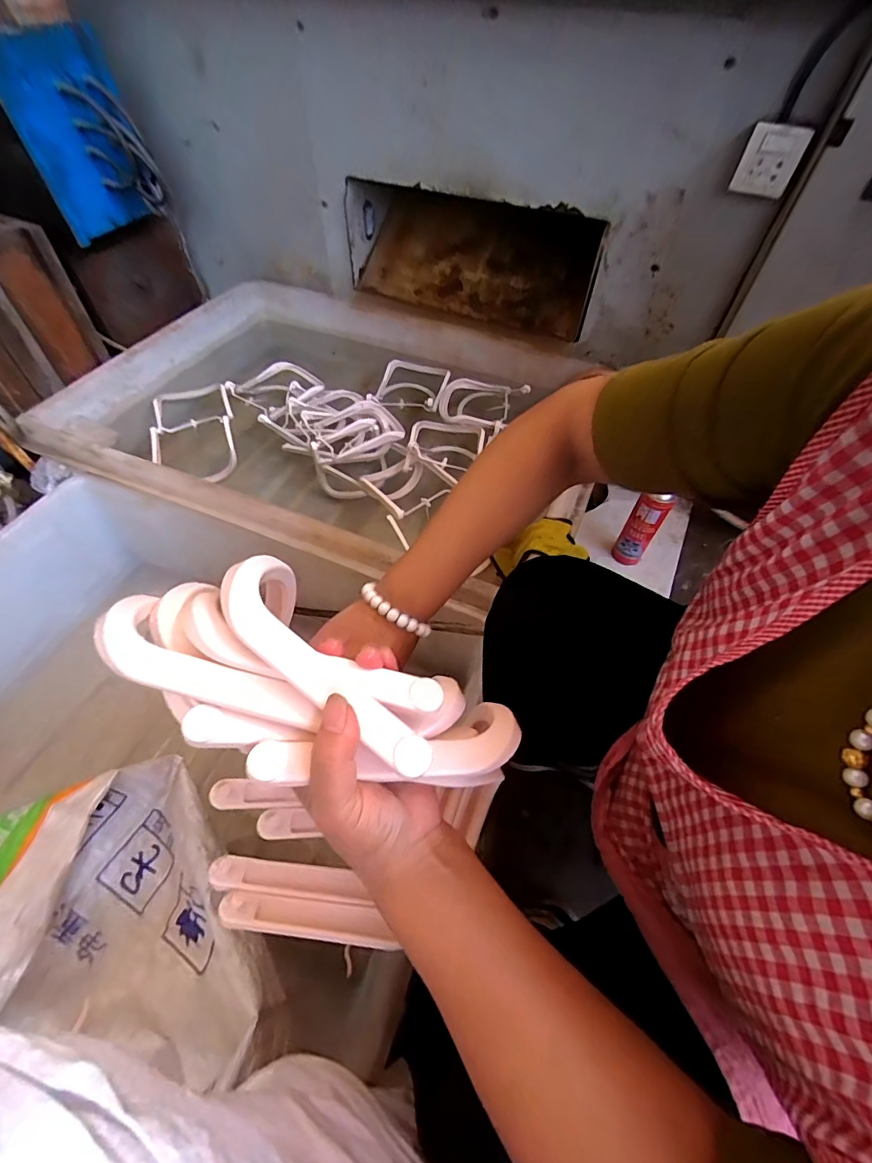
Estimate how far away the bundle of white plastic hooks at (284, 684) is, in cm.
29.8
